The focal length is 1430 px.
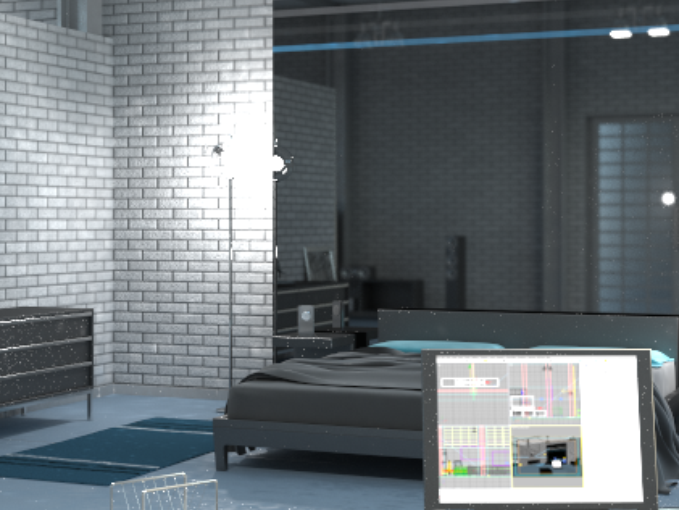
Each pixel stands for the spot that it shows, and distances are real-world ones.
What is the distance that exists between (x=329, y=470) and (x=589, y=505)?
4.74 m

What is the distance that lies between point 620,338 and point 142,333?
337 cm

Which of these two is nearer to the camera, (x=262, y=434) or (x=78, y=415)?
(x=262, y=434)

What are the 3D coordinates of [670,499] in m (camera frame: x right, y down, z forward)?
(1.44, 1.07, 6.34)

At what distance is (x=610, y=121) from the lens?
856 centimetres

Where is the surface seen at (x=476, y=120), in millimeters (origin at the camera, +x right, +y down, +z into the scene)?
(845, -834, 8866)

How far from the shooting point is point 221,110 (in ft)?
31.8

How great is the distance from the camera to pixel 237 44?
31.6 feet

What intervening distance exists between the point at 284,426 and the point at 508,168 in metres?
2.73

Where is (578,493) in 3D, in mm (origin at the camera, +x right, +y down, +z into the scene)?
(386, 385, 2345)

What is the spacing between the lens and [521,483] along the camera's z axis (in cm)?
234

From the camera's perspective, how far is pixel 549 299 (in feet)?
28.6

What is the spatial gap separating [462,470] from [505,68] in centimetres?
667

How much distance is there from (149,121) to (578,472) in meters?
7.84

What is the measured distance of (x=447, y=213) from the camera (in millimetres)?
8948

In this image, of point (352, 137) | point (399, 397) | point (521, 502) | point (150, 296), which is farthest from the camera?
point (150, 296)

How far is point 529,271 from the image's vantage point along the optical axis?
877 centimetres

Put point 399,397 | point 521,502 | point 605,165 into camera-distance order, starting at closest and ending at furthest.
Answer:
1. point 521,502
2. point 399,397
3. point 605,165

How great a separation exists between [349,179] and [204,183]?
1131 mm

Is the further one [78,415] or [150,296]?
[150,296]

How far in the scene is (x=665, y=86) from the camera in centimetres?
844

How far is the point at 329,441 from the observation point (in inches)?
265
